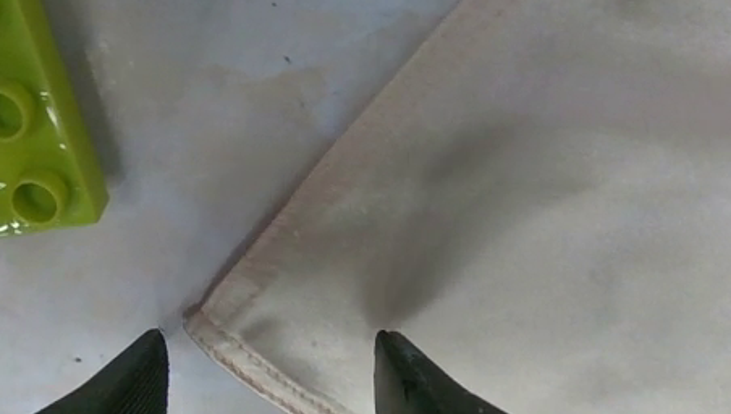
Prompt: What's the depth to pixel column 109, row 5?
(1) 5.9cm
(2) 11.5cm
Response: 2

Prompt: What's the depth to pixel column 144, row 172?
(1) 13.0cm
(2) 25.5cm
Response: 1

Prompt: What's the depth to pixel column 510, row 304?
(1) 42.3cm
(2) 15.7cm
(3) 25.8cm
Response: 2

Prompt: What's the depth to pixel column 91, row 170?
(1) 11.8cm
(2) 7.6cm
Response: 1

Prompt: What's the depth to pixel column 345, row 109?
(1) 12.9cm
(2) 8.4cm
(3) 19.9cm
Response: 1

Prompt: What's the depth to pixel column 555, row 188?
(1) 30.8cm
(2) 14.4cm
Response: 2

